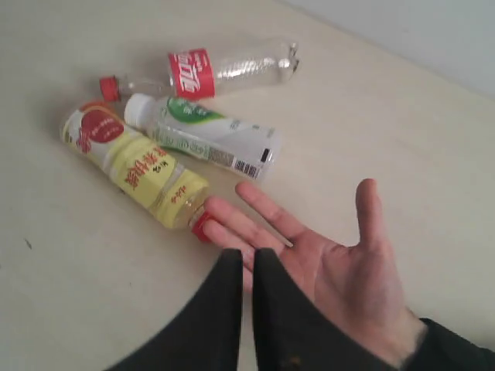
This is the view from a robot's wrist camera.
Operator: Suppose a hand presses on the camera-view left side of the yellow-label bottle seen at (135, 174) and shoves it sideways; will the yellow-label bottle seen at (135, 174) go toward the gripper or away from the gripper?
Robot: toward the gripper
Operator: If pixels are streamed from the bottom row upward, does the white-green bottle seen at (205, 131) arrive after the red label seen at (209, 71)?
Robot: no
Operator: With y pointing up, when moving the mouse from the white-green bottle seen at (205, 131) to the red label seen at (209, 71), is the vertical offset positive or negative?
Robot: positive
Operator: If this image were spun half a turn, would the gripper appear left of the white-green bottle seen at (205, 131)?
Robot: yes
